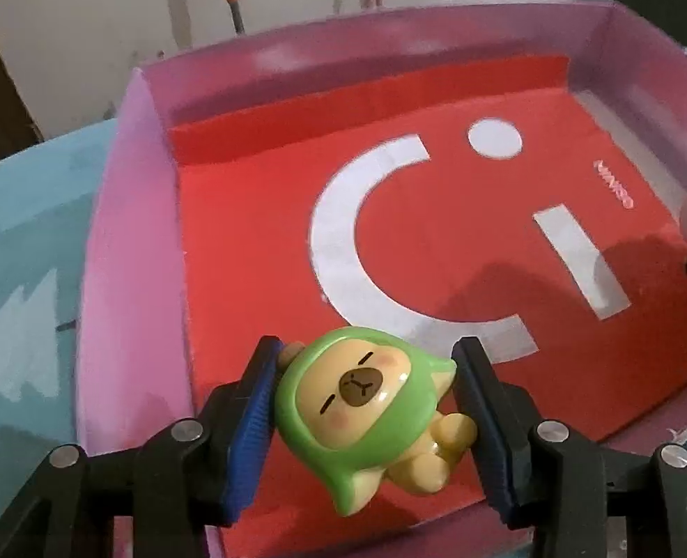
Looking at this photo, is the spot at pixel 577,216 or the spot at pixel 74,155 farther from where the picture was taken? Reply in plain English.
Of the spot at pixel 577,216 and the spot at pixel 74,155, the one with the larger depth is the spot at pixel 74,155.
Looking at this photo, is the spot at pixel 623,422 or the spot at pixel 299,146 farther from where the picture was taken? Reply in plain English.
Of the spot at pixel 623,422 and the spot at pixel 299,146, the one with the larger depth is the spot at pixel 299,146.
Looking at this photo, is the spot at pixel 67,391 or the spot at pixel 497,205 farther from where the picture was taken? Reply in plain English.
Of the spot at pixel 67,391 and the spot at pixel 497,205, the one with the larger depth is the spot at pixel 497,205.
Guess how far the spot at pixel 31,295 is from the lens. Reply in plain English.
Relative to the camera, the spot at pixel 31,295 sits at a depth of 195 mm.
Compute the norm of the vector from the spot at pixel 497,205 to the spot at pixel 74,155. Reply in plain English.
The spot at pixel 497,205 and the spot at pixel 74,155 are 281 mm apart.
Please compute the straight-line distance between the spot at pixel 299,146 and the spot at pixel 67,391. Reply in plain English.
The real-world distance between the spot at pixel 299,146 and the spot at pixel 67,391 is approximately 177 mm.
